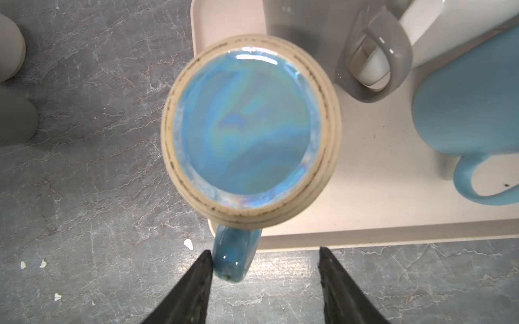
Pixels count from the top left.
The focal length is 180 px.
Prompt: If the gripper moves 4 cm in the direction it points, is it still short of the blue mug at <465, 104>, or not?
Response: Yes.

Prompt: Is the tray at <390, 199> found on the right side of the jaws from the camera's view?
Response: Yes.

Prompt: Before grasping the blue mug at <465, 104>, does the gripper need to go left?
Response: No.

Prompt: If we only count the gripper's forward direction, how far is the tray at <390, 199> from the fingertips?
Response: Roughly 7.7 cm.

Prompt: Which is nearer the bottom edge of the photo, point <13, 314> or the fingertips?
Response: Point <13, 314>.

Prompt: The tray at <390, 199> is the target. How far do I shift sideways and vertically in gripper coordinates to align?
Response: Right 12.1 cm, down 2.7 cm.

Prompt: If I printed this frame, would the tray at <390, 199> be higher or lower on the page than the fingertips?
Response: Higher.

